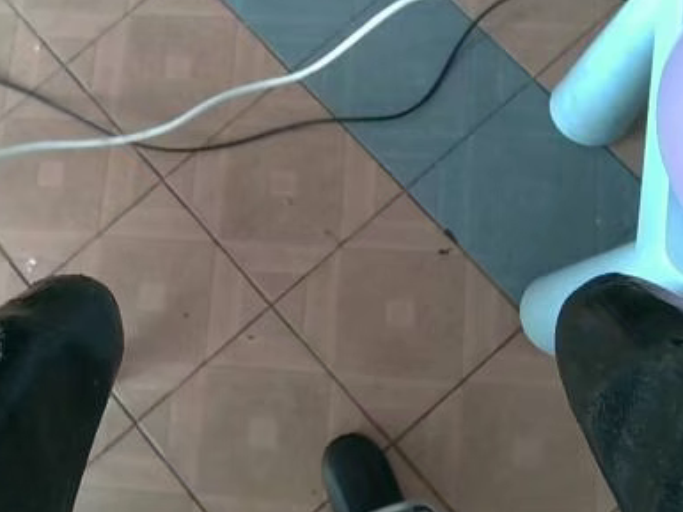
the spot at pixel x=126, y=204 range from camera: 80.7 cm
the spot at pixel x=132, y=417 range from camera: 76.2 cm
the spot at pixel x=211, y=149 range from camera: 81.7 cm
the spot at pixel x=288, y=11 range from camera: 84.4 cm
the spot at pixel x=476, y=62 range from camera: 82.5 cm
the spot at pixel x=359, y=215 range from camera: 79.6 cm
